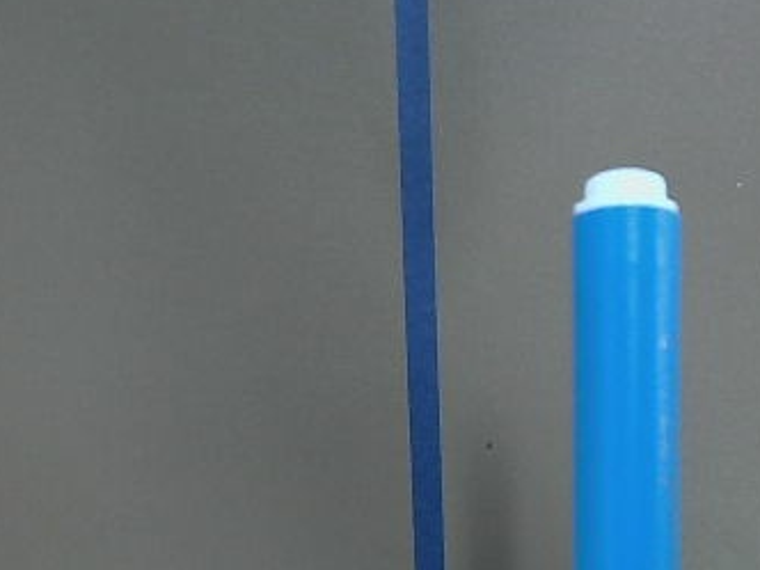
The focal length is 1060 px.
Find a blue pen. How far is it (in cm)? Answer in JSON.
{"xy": [623, 227], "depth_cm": 13.2}
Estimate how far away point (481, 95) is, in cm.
32.9
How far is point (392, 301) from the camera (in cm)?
34.0
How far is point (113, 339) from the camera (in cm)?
34.1
